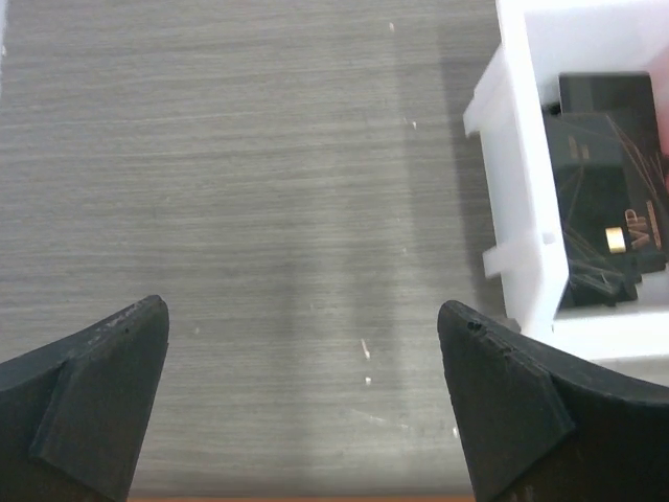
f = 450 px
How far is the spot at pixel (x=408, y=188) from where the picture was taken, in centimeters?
Estimated at 28.1cm.
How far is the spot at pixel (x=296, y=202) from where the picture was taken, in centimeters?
Estimated at 27.9cm.
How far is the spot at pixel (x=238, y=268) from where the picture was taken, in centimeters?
Estimated at 27.1cm.
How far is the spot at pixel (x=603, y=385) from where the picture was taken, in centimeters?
Estimated at 7.8cm.
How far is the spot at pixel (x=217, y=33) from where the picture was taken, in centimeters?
Estimated at 30.3cm.
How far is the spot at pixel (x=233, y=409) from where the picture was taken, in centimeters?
Estimated at 25.5cm.
